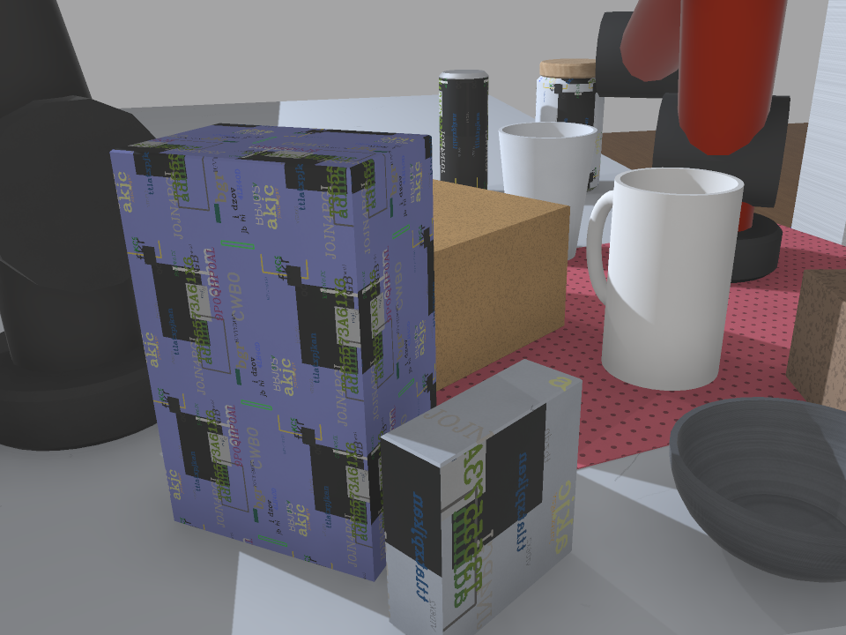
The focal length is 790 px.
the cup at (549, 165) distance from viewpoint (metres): 0.622
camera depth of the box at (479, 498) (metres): 0.265
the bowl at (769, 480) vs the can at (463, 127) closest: bowl
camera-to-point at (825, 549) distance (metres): 0.273
